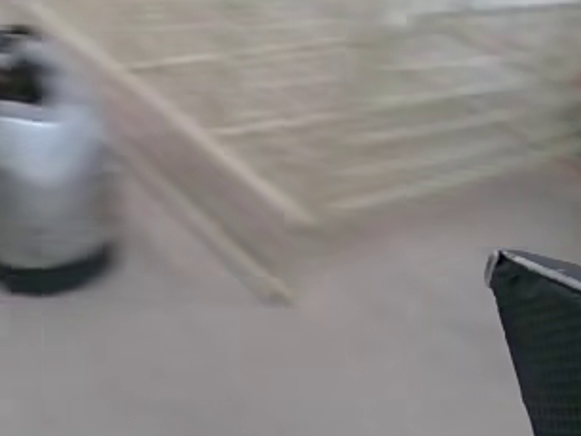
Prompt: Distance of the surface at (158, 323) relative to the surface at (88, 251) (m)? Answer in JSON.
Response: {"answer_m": 0.04}

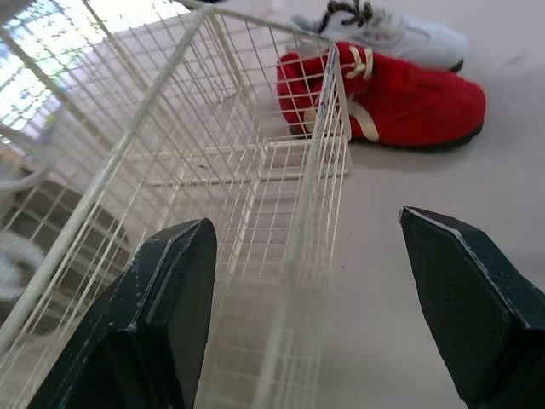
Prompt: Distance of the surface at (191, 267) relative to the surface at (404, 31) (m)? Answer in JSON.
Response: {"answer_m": 0.29}

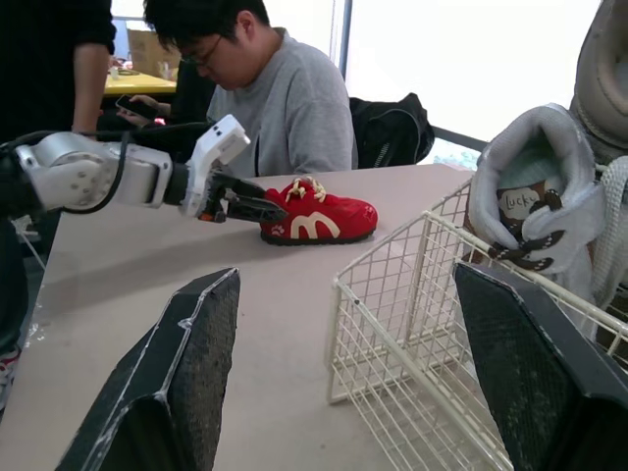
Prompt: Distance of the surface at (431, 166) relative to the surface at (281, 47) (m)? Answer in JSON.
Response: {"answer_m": 0.42}

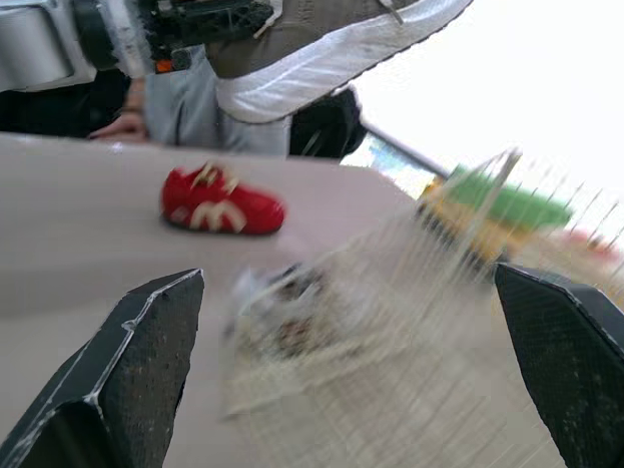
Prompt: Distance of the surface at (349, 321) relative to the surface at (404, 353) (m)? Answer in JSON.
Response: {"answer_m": 0.09}

